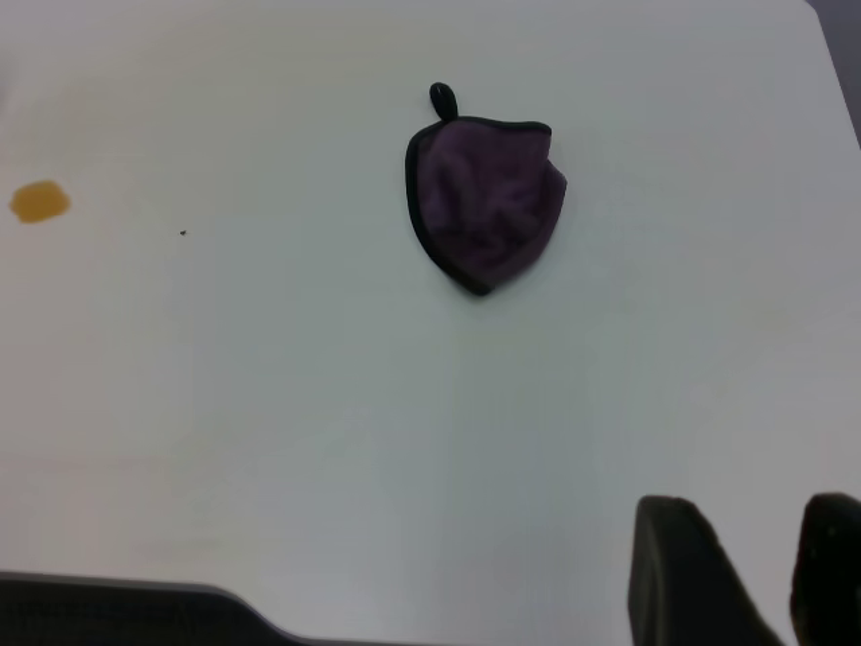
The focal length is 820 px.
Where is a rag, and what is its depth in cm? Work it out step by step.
Position in the image: (484, 203)
Endpoints: (405, 168), (554, 227)
Span in the image = sqrt((554 - 405)^2 + (227 - 168)^2) = 160 px
Physical span ≈ 12.3 cm
Distance = focal length * physical span / span in the image = 820 * 12.3 / 160 = 63.0 cm
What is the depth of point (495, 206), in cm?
58.4
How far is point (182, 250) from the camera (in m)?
0.57
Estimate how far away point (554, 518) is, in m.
0.49
